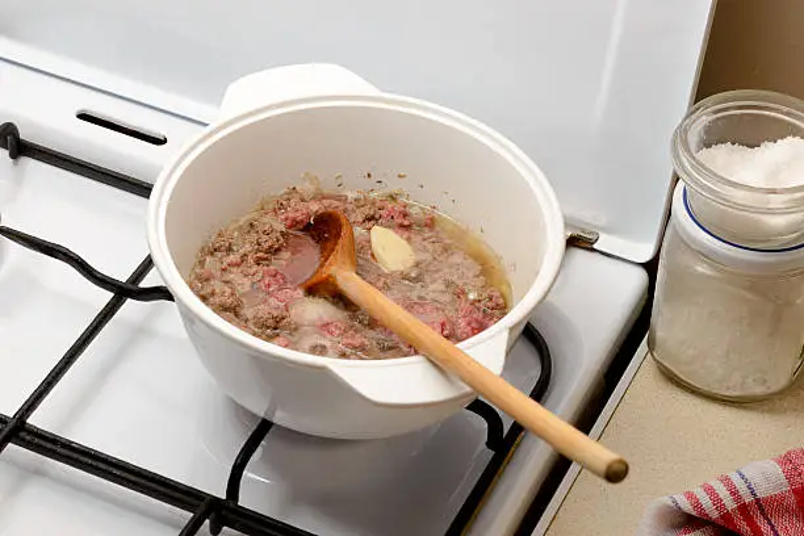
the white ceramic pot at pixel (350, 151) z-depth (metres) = 1.09
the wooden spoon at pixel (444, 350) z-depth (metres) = 0.90
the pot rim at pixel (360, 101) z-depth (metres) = 1.06
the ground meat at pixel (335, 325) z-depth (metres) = 1.00
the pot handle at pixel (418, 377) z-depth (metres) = 0.91
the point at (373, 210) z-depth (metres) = 1.08
